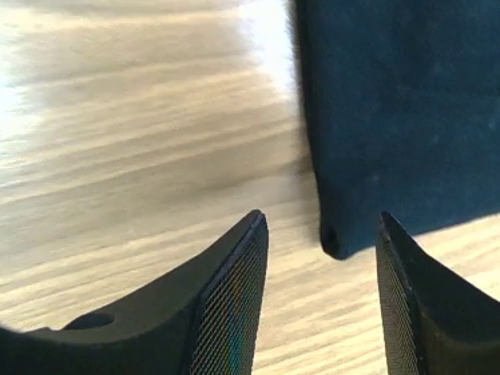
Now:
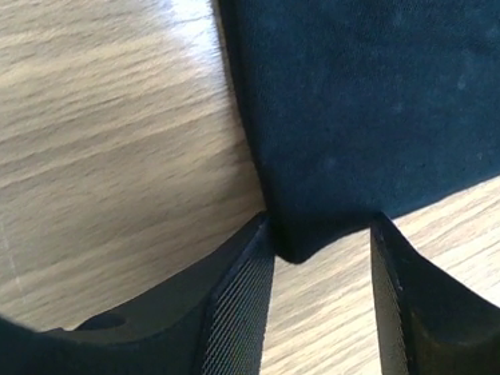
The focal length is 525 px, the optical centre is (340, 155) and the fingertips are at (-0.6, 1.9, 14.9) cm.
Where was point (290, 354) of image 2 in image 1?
[333, 343]
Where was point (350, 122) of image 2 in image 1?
[394, 147]
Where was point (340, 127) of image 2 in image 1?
[385, 151]
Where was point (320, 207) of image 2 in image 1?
[364, 214]
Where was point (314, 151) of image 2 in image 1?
[362, 169]
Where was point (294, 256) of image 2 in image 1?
[338, 253]
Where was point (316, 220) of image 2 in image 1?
[359, 225]
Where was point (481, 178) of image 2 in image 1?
out of view
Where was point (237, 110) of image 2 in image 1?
[305, 130]
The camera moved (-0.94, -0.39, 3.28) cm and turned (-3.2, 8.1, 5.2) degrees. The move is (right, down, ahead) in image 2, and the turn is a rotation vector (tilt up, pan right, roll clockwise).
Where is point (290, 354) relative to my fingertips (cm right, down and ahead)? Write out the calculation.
In image 1: (333, 343)
Lens distortion: small
Corrected for the turn = (333, 343) rotated by (3.2, -8.1, -5.2) degrees = (275, 315)
Disparity in y = 315 - 354 = -39 px
Pixels from centre = 315 - 155 = 160 px
Depth = (focal length * move down - pixels from centre * move ahead) / disparity = (525 * (-0.39) - 160 * 3.28) / (-39) = (-204.75 - 524.8) / (-39) = -729.55 / (-39) = 18.7 cm
Right of the camera = (x - centre x) * depth / focal length = (290 - 340) * 18.7 / 525 = -1.8 cm
Down from the camera = (y - centre y) * depth / focal length = (354 - 155) * 18.7 / 525 = 7.1 cm
From the fingertips = (right, down, depth) - fingertips = (-1.8, 7.1, 18.7) - (-0.6, 1.9, 14.9) = (-1.2, 5.2, 3.8) cm
Between the fingers? no
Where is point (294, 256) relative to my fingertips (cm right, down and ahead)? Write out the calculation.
In image 1: (338, 253)
Lens distortion: small
Corrected for the turn = (338, 253) rotated by (3.2, -8.1, -5.2) degrees = (271, 227)
Disparity in y = 227 - 256 = -29 px
Pixels from centre = 227 - 155 = 72 px
Depth = (focal length * move down - pixels from centre * move ahead) / disparity = (525 * (-0.39) - 72 * 3.28) / (-29) = (-204.75 - 236.16) / (-29) = -440.91 / (-29) = 15.2 cm
Right of the camera = (x - centre x) * depth / focal length = (294 - 340) * 15.2 / 525 = -1.3 cm
Down from the camera = (y - centre y) * depth / focal length = (256 - 155) * 15.2 / 525 = 2.9 cm
From the fingertips = (right, down, depth) - fingertips = (-1.3, 2.9, 15.2) - (-0.6, 1.9, 14.9) = (-0.7, 1.0, 0.3) cm
Between the fingers? yes
